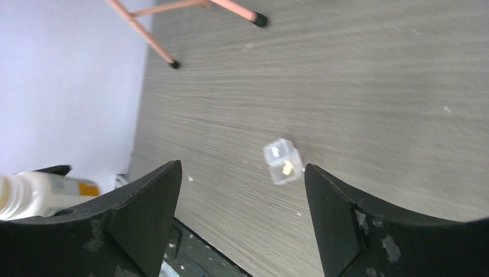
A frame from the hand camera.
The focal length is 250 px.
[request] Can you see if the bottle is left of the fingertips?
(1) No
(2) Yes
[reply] 2
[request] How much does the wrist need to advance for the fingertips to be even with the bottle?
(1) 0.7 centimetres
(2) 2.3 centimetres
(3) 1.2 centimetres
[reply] 2
